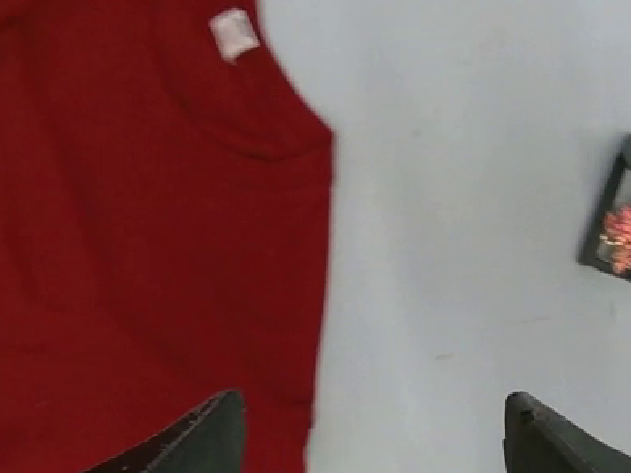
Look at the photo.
How far should you strafe to line up with the garment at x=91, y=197 (m)? left 0.174
Project the fingertip-to-tiny white tag at x=231, y=26 vector onto the approach axis: how long is it (m)? 0.289
Gripper needs to go left or right to reach the tiny white tag at x=231, y=26? left
